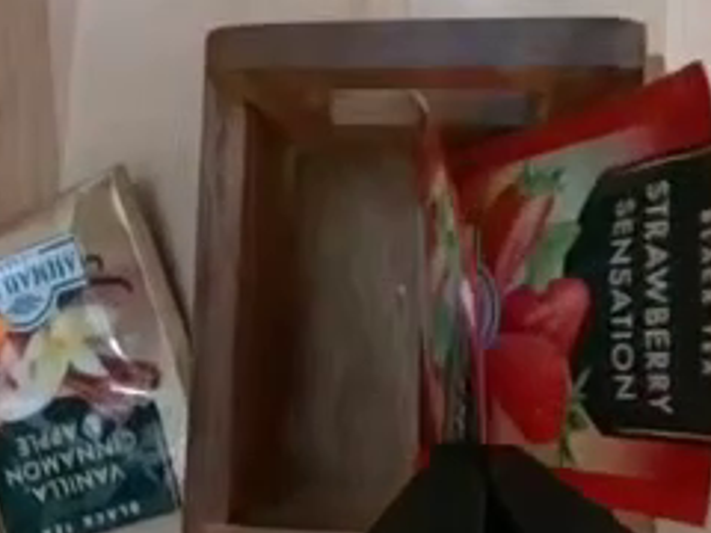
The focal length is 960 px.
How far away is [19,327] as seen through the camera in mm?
214

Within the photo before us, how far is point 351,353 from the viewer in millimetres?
204

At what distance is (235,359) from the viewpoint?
0.164 m

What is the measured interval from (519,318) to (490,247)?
0.013 m

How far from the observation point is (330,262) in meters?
0.208

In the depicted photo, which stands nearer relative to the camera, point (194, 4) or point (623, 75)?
point (623, 75)

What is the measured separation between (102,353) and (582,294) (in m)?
0.114

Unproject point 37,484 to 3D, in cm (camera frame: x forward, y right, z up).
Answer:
(21.3, -7.0, -4.8)

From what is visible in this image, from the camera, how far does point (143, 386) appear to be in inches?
8.32

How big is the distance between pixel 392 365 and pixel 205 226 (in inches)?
2.31

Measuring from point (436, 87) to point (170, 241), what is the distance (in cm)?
8.9

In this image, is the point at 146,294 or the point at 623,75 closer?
the point at 623,75

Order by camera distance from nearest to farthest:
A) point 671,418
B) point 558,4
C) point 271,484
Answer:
1. point 671,418
2. point 271,484
3. point 558,4

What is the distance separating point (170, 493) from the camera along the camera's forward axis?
20.9 cm

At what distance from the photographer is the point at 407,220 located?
205mm

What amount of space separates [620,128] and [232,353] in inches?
2.86

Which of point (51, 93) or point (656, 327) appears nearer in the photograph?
point (656, 327)

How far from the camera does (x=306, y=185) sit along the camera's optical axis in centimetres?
20.8

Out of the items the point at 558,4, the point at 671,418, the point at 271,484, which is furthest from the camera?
the point at 558,4

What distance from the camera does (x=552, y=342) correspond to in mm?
145

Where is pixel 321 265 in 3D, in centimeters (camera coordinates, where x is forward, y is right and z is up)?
(20.8, -0.7, 0.0)

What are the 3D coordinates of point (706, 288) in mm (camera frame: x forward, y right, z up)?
(132, 49, -3)

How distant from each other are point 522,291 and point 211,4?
11.5 centimetres
